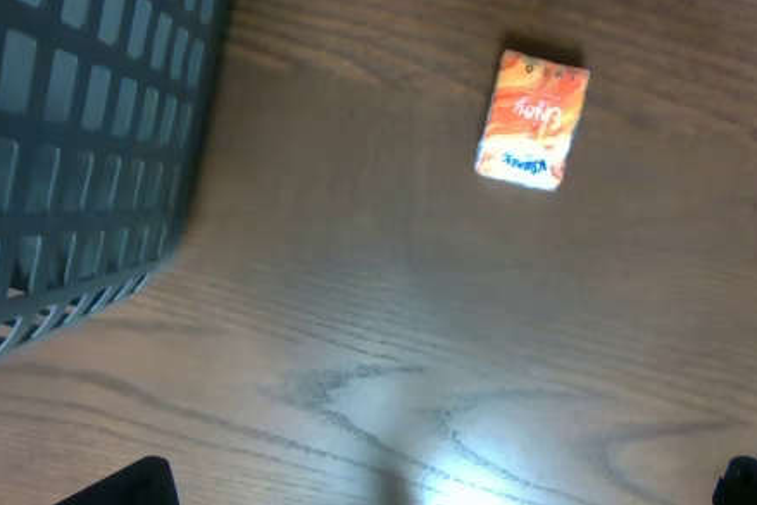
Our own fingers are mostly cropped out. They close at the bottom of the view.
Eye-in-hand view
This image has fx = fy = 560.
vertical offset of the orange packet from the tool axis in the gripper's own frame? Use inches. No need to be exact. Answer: up: 1 inch
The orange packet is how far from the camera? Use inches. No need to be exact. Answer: 13 inches
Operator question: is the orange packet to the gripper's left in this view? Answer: no
